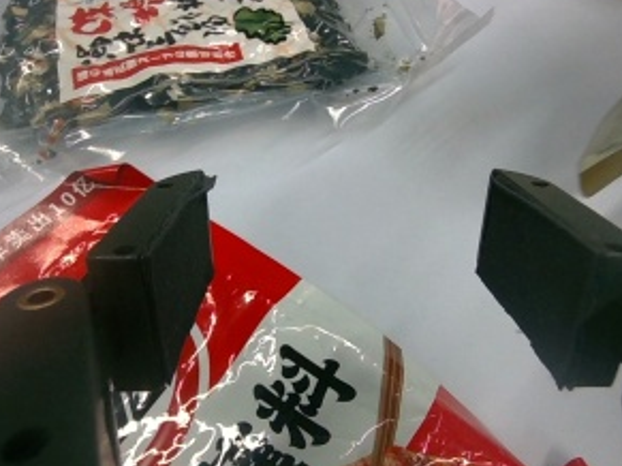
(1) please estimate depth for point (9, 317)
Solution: About 0.069 m
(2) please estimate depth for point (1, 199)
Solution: About 0.188 m
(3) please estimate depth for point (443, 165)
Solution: About 0.205 m
